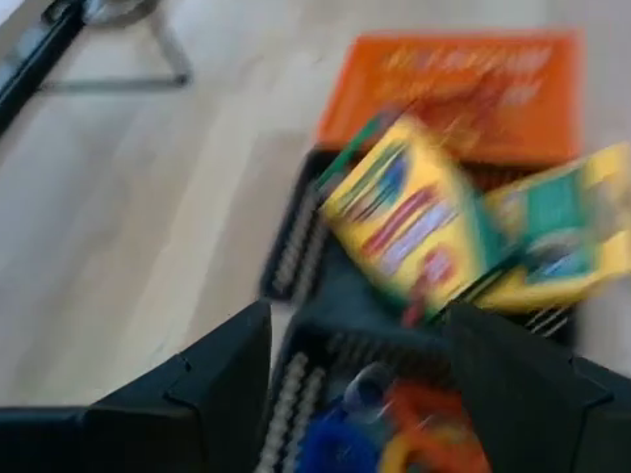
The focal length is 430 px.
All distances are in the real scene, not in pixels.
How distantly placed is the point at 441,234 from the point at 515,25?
0.277 m

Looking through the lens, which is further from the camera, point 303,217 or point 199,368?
point 303,217

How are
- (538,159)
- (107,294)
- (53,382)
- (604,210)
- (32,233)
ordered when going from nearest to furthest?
(604,210)
(538,159)
(53,382)
(107,294)
(32,233)

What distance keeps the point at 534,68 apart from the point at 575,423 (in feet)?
0.985

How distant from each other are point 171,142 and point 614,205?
34.8 cm

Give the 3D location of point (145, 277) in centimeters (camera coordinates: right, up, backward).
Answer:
(-12.8, -3.1, -32.0)

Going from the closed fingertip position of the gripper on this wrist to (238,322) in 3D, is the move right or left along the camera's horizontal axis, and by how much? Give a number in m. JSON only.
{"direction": "left", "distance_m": 0.027}

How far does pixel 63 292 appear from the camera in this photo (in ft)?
1.081

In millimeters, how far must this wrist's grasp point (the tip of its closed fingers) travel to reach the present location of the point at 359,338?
103

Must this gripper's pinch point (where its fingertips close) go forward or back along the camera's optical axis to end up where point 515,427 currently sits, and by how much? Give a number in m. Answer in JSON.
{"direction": "back", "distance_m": 0.034}

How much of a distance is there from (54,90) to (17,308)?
0.286m

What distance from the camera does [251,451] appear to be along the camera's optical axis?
0.087 meters

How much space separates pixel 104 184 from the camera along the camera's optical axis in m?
0.387

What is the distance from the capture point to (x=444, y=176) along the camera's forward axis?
0.732 feet

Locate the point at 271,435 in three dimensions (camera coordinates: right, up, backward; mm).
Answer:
(-20, -93, -197)

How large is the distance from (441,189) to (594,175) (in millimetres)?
72

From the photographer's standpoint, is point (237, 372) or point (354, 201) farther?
point (354, 201)

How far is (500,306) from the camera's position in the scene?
0.690ft

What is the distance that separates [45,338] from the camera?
0.309 meters

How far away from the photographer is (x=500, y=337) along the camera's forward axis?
0.082 metres

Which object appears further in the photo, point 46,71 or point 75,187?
point 46,71

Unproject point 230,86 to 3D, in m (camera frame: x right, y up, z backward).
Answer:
(-0.084, 0.150, -0.425)

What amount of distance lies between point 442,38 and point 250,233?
200mm

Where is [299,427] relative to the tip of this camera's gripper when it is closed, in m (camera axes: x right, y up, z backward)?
(-0.019, -0.076, -0.103)

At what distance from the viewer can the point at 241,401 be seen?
7.8 centimetres

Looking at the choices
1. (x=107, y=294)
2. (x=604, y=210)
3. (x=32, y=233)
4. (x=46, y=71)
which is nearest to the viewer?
(x=604, y=210)

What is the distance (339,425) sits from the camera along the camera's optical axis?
21.6cm
